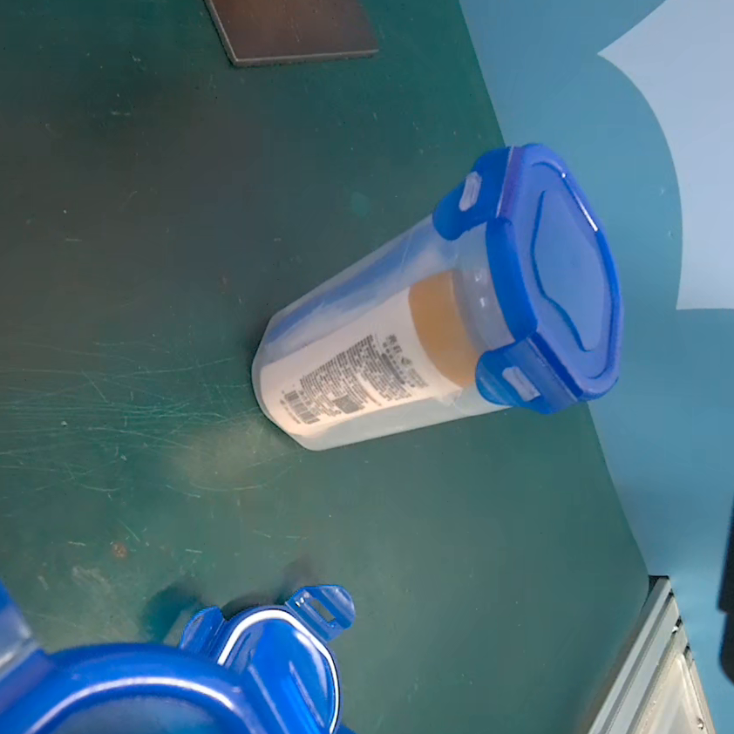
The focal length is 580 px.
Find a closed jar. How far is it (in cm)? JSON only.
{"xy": [380, 275], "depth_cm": 22.1}
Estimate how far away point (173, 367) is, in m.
0.245
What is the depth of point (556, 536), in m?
0.429
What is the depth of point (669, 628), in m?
0.530
